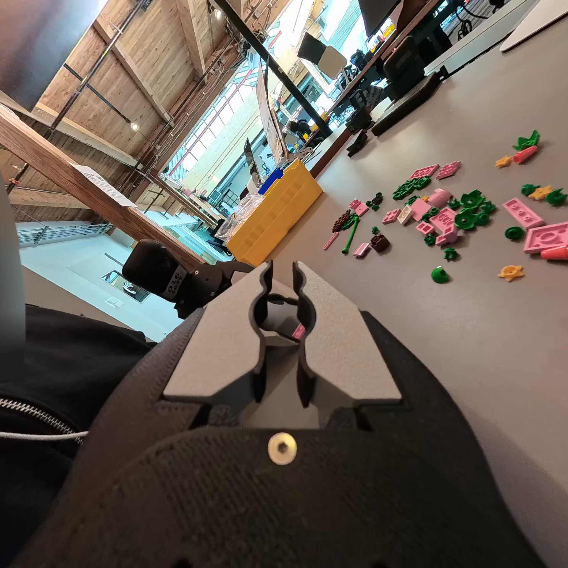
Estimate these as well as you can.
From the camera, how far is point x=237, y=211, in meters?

Close to 0.761 meters.

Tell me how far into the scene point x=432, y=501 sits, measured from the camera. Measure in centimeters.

Around 4.3 centimeters.

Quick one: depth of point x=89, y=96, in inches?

Around 136.2 inches.

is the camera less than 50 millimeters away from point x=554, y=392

no

